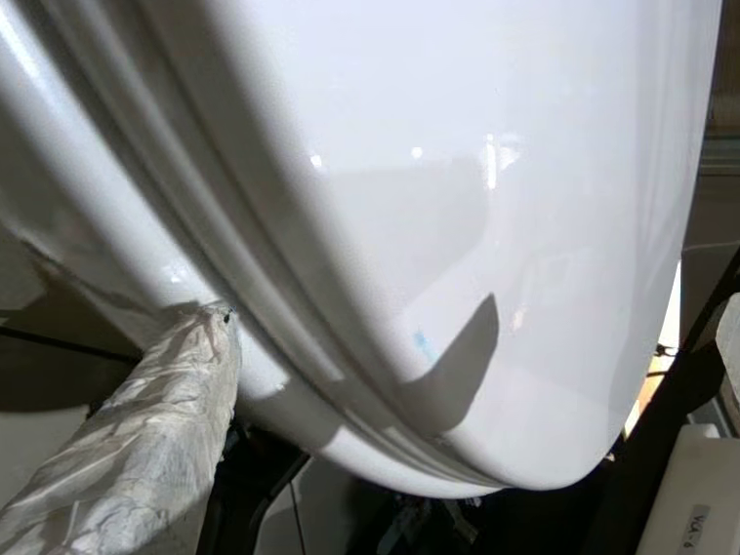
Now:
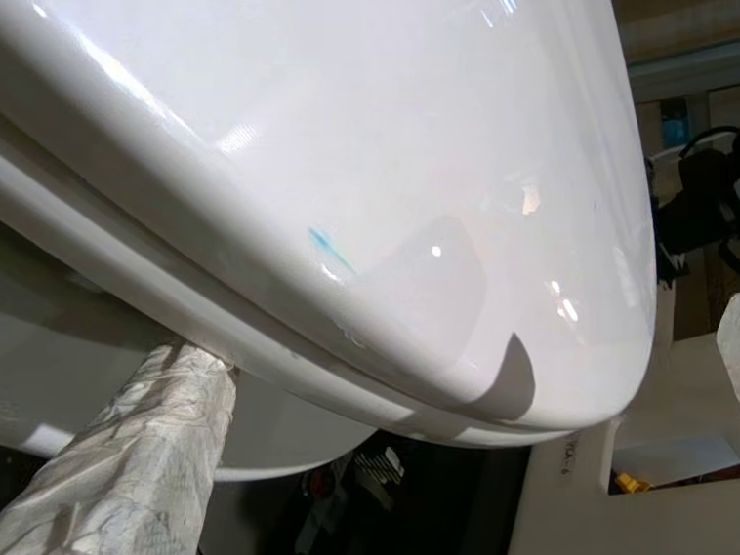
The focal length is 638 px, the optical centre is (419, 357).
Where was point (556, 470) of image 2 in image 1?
[678, 542]
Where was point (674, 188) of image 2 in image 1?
out of view
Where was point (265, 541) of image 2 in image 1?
[355, 537]
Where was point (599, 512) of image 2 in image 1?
out of view
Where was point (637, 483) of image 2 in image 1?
out of view
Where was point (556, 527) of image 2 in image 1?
out of view
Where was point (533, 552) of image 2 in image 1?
out of view
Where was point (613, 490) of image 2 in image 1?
out of view
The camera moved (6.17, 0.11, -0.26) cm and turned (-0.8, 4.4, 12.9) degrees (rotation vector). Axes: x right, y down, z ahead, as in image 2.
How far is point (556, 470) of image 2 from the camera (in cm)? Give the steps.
Match in image 1: (678, 542)
Lens distortion: small
Corrected for the turn = (678, 542) rotated by (0.8, -4.4, -12.9) degrees = (654, 472)
Shift in x = 654 - 556 = 98 px
Pixels from centre = 654 - 419 = 235 px
Depth = (focal length * move right - pixels from centre * move ahead) / shift = (638 * 6.17 - 235 * (-0.26)) / 98 = (3936.46 - (-61.1)) / 98 = 3997.56 / 98 = 40.8 cm
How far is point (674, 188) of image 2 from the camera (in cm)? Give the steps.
Match in image 1: out of view, so can't triangulate
Estimated depth ≈ 60.3 cm
